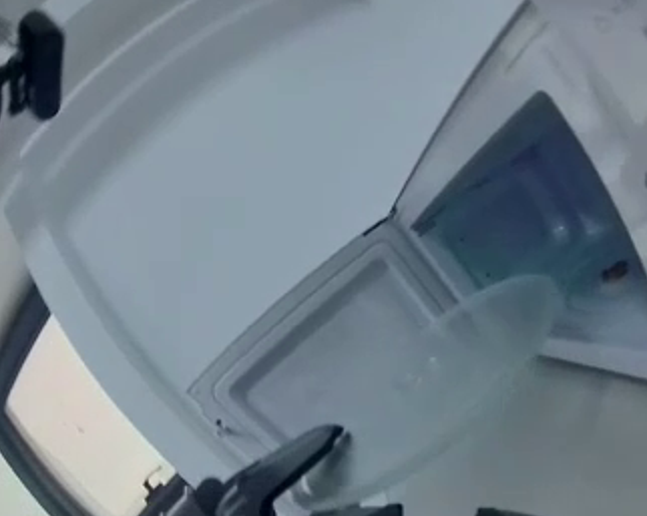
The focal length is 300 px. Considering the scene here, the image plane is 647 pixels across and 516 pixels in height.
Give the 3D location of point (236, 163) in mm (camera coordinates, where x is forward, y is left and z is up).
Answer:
(719, 193, 206)

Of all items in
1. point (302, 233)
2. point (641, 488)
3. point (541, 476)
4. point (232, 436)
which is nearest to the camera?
point (641, 488)

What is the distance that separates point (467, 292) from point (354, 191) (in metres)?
0.384

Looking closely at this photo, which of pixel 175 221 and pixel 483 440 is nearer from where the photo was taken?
pixel 483 440

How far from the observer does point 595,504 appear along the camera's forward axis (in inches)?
3.58

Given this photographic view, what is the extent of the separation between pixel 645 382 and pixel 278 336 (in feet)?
1.284

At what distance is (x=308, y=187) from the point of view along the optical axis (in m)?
0.695

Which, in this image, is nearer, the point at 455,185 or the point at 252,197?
the point at 455,185

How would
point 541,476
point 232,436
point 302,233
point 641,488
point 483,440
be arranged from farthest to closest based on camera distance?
1. point 302,233
2. point 232,436
3. point 483,440
4. point 541,476
5. point 641,488

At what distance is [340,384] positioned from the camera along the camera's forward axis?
0.374 m

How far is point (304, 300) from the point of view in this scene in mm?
385

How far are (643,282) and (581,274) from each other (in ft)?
0.396

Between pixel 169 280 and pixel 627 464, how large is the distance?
0.793m

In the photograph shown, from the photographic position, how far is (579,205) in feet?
1.259

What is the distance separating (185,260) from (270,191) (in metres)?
0.225

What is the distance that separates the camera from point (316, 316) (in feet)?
1.267

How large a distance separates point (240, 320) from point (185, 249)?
19.3 centimetres

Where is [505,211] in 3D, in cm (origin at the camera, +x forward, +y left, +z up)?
(41.1, -26.1, 8.4)

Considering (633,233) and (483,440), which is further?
(483,440)

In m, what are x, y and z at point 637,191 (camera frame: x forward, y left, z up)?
(0.093, -0.133, 0.044)

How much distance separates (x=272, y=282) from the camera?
0.663 meters

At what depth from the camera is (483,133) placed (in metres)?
0.177

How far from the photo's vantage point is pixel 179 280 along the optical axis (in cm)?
68.4
